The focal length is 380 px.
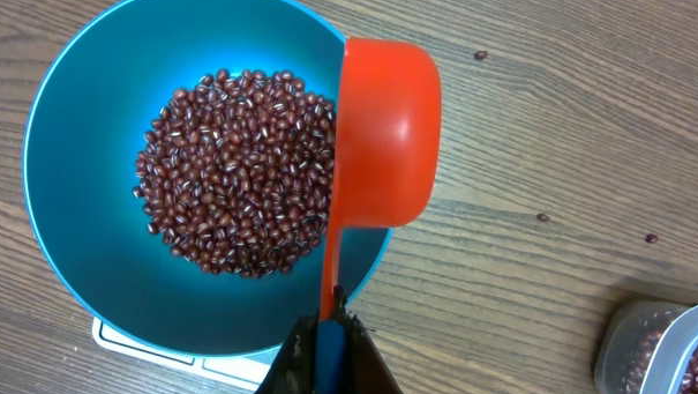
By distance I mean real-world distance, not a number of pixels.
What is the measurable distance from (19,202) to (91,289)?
0.496ft

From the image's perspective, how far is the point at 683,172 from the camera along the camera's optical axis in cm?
28.1

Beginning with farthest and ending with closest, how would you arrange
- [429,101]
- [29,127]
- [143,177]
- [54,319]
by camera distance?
1. [54,319]
2. [143,177]
3. [29,127]
4. [429,101]

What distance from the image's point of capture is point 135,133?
0.21m

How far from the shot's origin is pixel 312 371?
6.7cm

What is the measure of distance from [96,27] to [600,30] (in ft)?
1.04

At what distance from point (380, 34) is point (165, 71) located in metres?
0.15

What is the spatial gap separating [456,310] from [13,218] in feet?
1.07

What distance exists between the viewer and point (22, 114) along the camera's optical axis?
0.26m

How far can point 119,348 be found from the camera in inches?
9.91

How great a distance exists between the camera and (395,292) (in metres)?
0.27

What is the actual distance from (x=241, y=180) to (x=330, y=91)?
0.232 ft

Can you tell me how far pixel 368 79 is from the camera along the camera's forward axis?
0.339ft

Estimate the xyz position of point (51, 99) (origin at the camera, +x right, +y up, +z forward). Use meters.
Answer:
(-0.132, 0.043, 0.161)

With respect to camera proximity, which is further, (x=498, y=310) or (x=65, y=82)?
(x=498, y=310)

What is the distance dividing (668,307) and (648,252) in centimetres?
4.9

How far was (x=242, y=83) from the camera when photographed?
0.21m

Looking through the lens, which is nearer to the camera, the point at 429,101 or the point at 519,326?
the point at 429,101

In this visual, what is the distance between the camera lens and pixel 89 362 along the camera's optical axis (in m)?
0.27

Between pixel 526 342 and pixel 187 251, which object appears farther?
pixel 526 342

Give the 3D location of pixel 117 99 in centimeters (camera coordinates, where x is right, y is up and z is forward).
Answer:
(-12.2, 5.1, 19.3)

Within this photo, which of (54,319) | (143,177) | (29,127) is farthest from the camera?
(54,319)

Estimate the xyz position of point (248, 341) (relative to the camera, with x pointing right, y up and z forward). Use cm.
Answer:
(-4.8, -6.9, 17.6)
